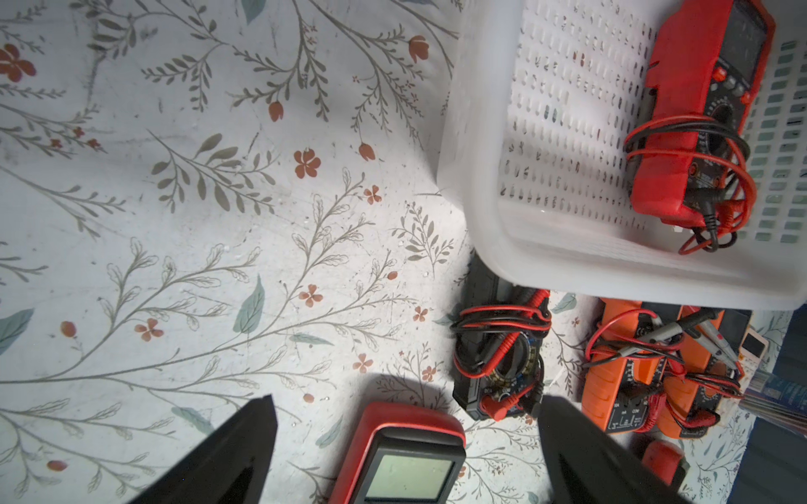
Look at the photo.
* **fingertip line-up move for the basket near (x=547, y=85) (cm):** right: 11.6; up: 9.8
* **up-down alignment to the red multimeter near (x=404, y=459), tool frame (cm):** down: 12.2
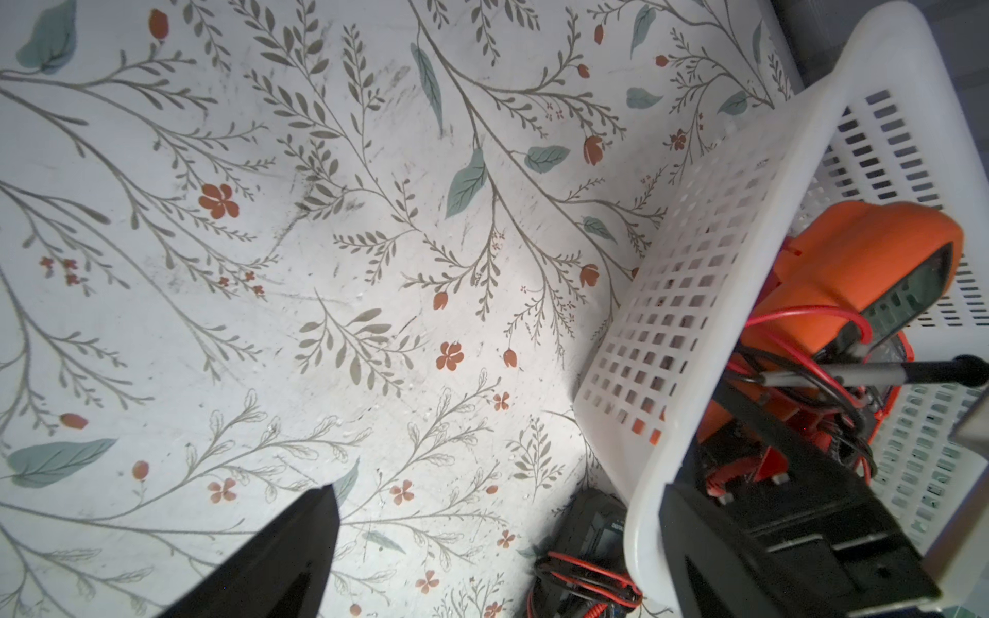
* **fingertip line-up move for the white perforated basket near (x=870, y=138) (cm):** right: 20.9; up: 8.1
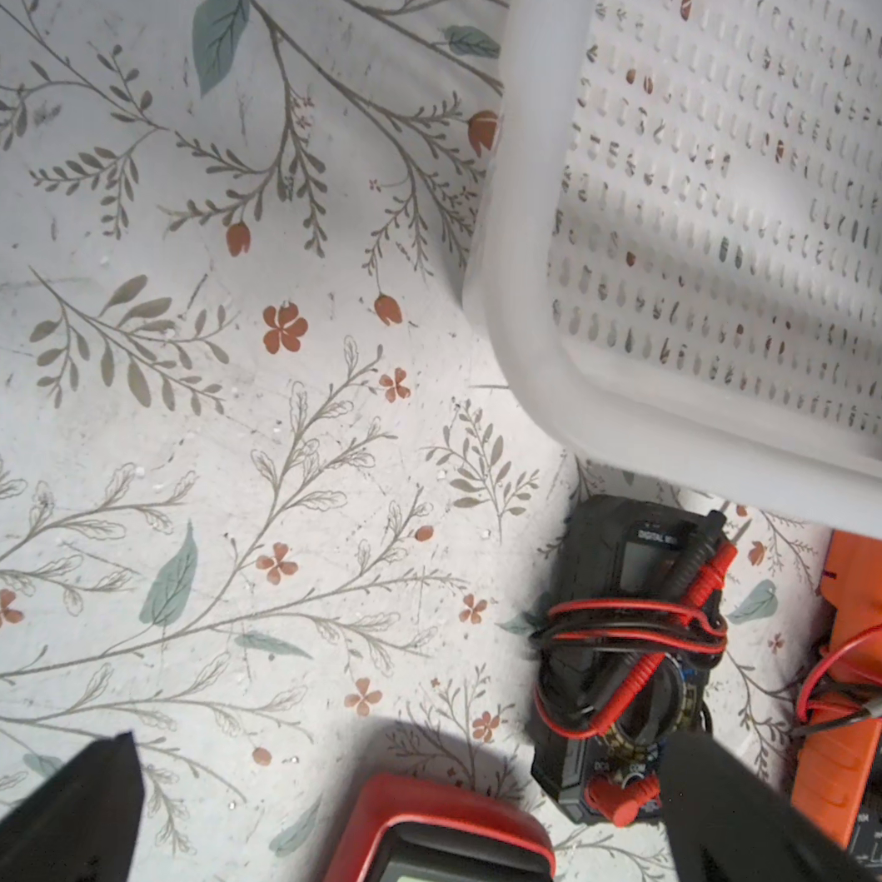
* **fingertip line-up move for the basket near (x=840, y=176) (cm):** right: 21.2; up: 7.7
